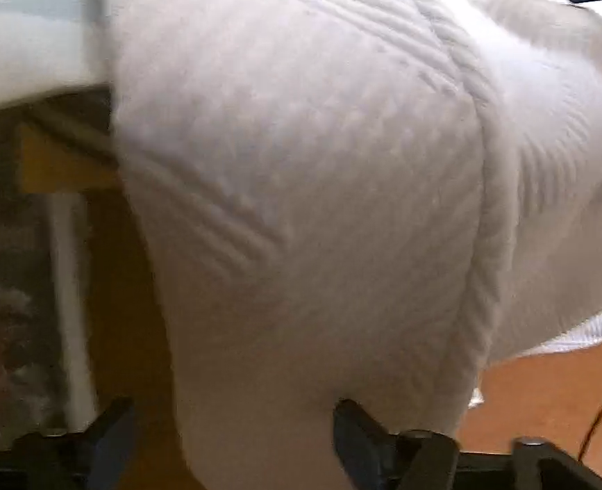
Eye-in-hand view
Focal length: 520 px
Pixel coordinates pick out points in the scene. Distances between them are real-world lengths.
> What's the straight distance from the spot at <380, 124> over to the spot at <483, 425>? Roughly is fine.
~110 cm
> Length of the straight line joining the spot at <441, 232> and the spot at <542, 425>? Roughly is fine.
122 cm
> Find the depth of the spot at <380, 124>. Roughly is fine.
About 10 cm from the camera.
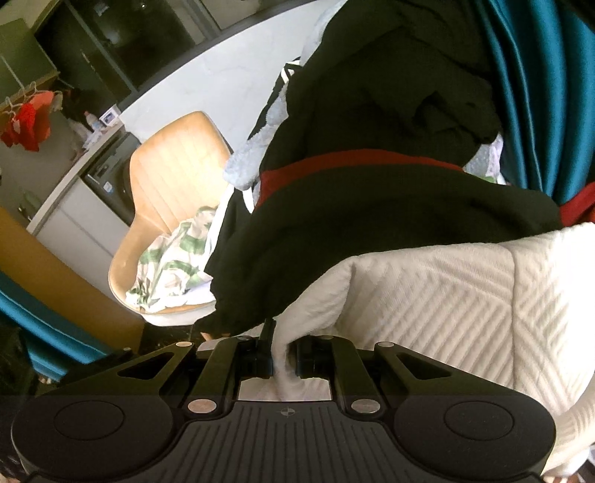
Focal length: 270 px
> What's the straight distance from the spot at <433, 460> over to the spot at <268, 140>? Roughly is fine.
~39 cm
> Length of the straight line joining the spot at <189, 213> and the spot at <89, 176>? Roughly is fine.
87 cm
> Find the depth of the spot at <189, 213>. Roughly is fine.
About 92 cm from the camera.
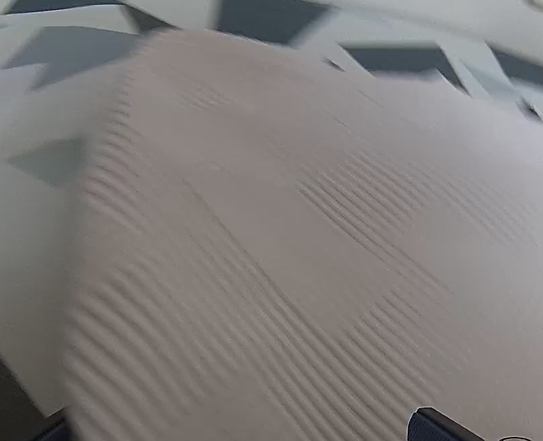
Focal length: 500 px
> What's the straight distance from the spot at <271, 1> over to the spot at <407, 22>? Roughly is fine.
~12 cm
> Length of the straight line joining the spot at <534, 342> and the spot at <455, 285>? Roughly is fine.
4 cm
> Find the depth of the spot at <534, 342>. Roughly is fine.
About 19 cm from the camera.
